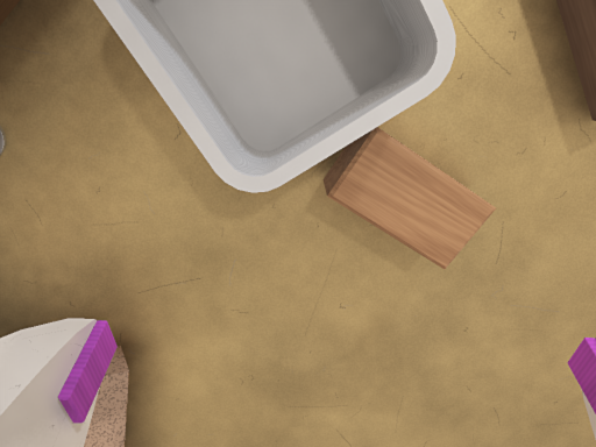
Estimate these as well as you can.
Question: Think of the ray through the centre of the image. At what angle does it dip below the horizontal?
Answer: 70 degrees

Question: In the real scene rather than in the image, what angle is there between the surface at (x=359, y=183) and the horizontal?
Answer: 0 degrees

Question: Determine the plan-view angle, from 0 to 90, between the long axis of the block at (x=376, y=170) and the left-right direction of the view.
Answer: 33 degrees

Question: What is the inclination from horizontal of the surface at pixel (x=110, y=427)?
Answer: 32 degrees

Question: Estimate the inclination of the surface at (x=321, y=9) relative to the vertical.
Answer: 90 degrees

